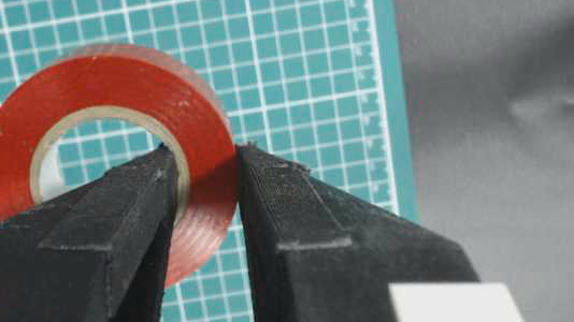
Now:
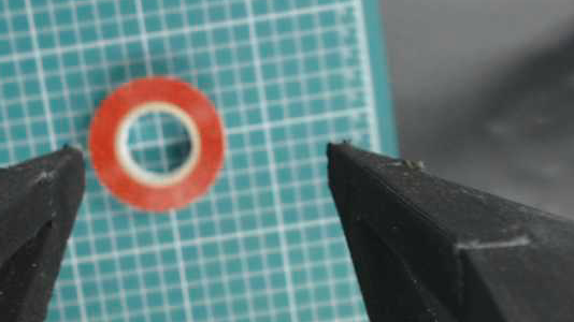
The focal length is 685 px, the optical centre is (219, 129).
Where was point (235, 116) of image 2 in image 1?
[232, 97]
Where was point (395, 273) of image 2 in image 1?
on the gripper
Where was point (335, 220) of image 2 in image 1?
hidden
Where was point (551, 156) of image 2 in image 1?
out of view
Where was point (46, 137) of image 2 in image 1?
hidden
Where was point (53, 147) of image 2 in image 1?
hidden
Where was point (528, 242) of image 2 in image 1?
on the gripper
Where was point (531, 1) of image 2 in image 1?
out of view
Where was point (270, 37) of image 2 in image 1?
[268, 10]
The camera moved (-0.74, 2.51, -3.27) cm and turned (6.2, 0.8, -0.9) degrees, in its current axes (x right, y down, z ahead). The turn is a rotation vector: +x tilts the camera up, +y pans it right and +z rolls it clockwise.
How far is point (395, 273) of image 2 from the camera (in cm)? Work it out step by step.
Same point in image 1: it moves with the camera, so can't triangulate
Depth ≈ 13.4 cm
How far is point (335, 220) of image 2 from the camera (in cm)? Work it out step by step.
Same point in image 1: hidden, so can't triangulate
Depth ≈ 32.9 cm
